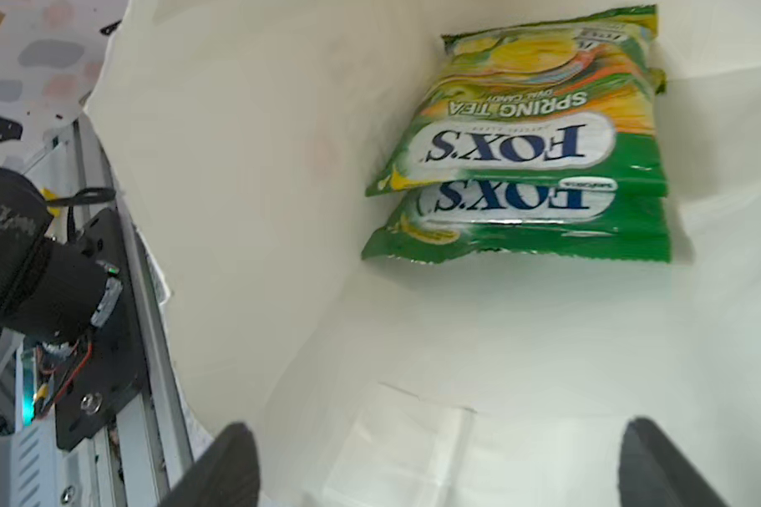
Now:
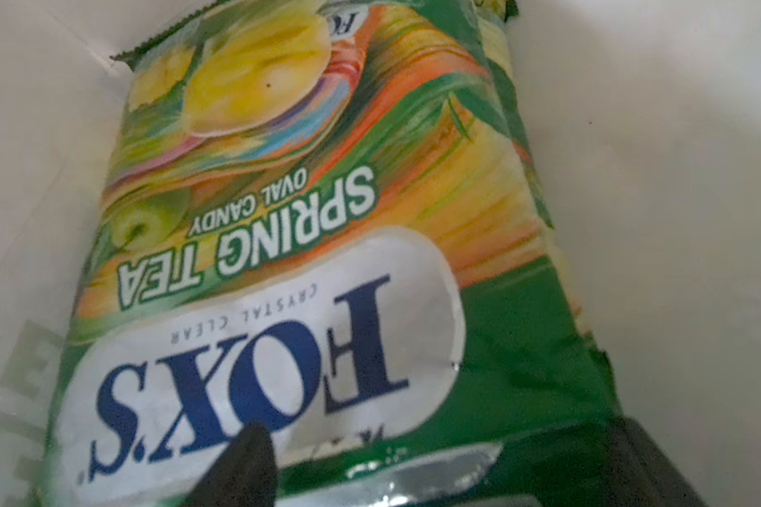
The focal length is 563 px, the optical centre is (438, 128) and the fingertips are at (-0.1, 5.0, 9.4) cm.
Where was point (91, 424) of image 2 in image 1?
[428, 145]
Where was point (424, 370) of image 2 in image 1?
[593, 152]
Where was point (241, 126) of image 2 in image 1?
[521, 71]
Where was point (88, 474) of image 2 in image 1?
[425, 160]
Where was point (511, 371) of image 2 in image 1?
[630, 161]
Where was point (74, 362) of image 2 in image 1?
[421, 126]
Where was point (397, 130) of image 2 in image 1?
[601, 84]
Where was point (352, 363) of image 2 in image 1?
[560, 147]
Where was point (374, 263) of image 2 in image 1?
[579, 120]
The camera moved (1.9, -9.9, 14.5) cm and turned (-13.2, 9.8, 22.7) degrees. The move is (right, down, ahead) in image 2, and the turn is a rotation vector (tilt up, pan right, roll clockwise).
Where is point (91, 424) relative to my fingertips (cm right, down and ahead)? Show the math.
In image 1: (428, 145)
Lens distortion: small
Without the rotation = (428, 145) rotated by (13.2, -9.8, -22.7) degrees = (313, 38)
Shift in y = 38 − 424 = -386 px
Pixels from centre = 38 − 128 = -90 px
Depth = (focal length × move down − pixels from centre × move ahead) ÷ shift = (563 × (-9.9) − (-90) × 14.5) ÷ (-386) = (-5573.7 − (-1305)) ÷ (-386) = -4268.7 ÷ (-386) = 11.1 cm
Right of the camera ≈ -6.9 cm
Down from the camera ≈ 5.5 cm
Offset = (right, down, depth) − fingertips = (-6.9, 5.5, 11.1) − (-0.1, 5.0, 9.4) = (-6.8, 0.5, 1.7) cm
Would the fingertips close on that exact spot? no
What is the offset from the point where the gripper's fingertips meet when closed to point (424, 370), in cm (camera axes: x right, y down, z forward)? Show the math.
In image 1: (593, 152)
Lens distortion: small
Without the rotation = (593, 152) rotated by (13.2, -9.8, -22.7) degrees = (470, -18)
Shift in y = -18 − 370 = -388 px
Pixels from centre = -18 − 128 = -146 px
Depth = (focal length × move down − pixels from centre × move ahead) ÷ shift = (563 × (-9.9) − (-146) × 14.5) ÷ (-388) = (-5573.7 − (-2117)) ÷ (-388) = -3456.7 ÷ (-388) = 8.9 cm
Right of the camera ≈ -0.2 cm
Down from the camera ≈ 3.6 cm
Offset = (right, down, depth) − fingertips = (-0.2, 3.6, 8.9) − (-0.1, 5.0, 9.4) = (-0.1, -1.4, -0.5) cm
Would the fingertips close on that exact spot? maybe
